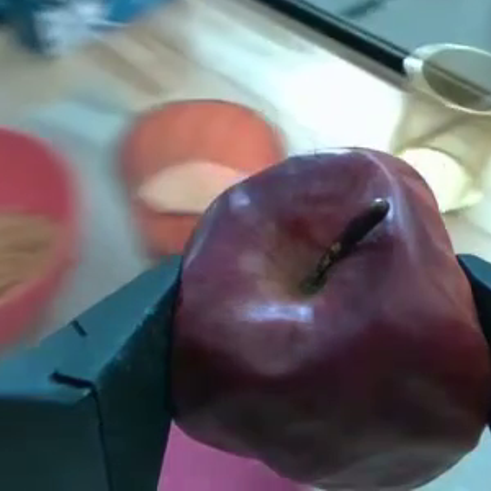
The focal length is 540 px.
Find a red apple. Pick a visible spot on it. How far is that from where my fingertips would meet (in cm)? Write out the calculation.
Where the fingertips would meet: at (336, 285), depth ≈ 10.9 cm
Red apple: at (333, 362), depth ≈ 7.8 cm
Forward = object depth - fingertip depth = 7.8 - 10.9 = -3.1 cm
Right of the fingertips ≈ -0.4 cm
Down from the fingertips ≈ 0.6 cm
Straight-line distance = sqrt(forward^2 + right^2 + down^2) = sqrt((-3.1)^2 + (-0.4)^2 + 0.6^2) = 3.2 cm
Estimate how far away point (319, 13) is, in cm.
58.5
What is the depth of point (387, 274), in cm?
8.3
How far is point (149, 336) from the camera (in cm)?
7.7
